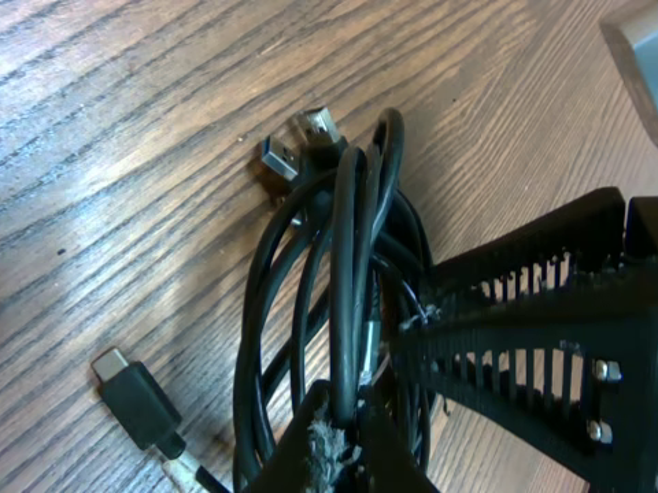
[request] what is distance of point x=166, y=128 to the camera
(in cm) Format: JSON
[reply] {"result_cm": 13.7}
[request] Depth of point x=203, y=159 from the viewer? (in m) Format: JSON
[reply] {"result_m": 0.144}
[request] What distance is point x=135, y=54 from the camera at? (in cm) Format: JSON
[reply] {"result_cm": 13.1}
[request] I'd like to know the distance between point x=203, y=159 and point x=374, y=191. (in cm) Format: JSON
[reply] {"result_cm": 6.4}
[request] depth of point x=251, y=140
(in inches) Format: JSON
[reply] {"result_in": 6.1}
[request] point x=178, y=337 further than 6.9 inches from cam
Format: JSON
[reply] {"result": false}
